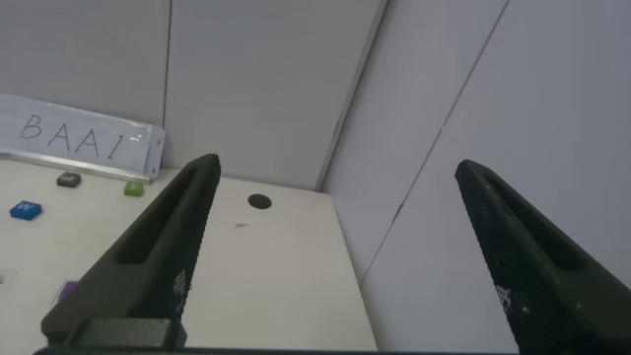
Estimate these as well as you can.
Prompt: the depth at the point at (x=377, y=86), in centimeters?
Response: 71.7 centimeters

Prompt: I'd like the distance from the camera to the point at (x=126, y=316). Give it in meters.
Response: 0.063 meters

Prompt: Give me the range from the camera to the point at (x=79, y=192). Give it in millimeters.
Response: 637 millimeters

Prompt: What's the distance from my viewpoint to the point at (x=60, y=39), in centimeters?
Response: 61.5 centimeters

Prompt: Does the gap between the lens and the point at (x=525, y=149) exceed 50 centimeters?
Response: no

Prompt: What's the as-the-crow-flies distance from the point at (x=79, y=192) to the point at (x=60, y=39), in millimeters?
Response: 299 millimeters

